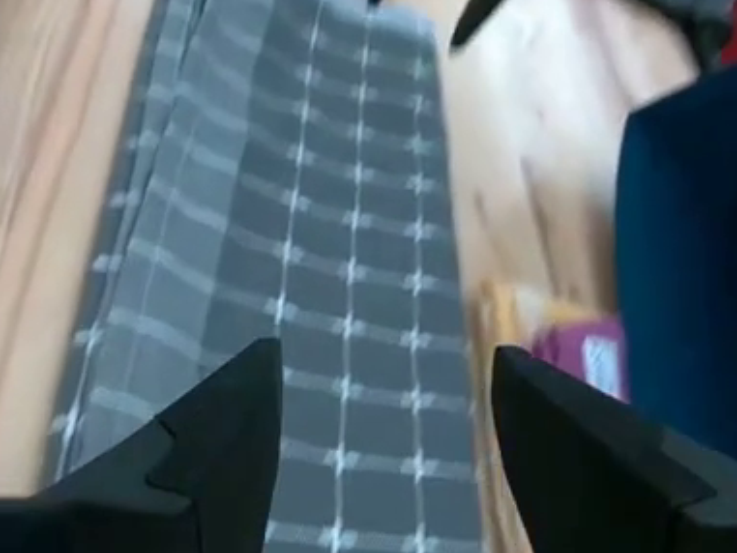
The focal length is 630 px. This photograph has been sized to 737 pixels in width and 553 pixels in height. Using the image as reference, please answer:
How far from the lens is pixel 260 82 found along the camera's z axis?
13.26 inches

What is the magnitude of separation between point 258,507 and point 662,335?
40.7 cm

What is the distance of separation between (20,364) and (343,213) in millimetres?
170

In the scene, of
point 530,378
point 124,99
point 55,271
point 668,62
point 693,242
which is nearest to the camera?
point 530,378

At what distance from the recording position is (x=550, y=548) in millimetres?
87

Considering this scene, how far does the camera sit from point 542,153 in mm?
483

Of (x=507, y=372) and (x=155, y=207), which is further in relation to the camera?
(x=155, y=207)

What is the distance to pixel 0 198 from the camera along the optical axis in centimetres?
23.8

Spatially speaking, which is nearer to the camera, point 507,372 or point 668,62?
point 507,372

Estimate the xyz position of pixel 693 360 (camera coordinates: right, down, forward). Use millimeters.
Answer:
(223, 58, 445)

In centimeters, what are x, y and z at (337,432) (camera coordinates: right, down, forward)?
(-1.4, 6.6, 26.8)

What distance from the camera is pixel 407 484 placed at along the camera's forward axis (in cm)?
27.0

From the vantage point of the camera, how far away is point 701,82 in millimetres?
463

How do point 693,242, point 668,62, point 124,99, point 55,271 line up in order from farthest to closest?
point 668,62
point 693,242
point 124,99
point 55,271

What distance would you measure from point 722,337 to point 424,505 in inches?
13.02

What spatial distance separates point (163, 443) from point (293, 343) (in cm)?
21.2

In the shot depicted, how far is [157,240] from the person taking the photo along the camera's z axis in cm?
25.0

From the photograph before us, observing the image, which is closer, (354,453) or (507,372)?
(507,372)

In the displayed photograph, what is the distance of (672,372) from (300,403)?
273mm

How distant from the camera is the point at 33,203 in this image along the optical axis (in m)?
0.24

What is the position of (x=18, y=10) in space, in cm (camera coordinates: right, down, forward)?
(-16.4, -12.5, 28.0)

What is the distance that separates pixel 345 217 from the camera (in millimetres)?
328

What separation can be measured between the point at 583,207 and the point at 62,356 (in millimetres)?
382
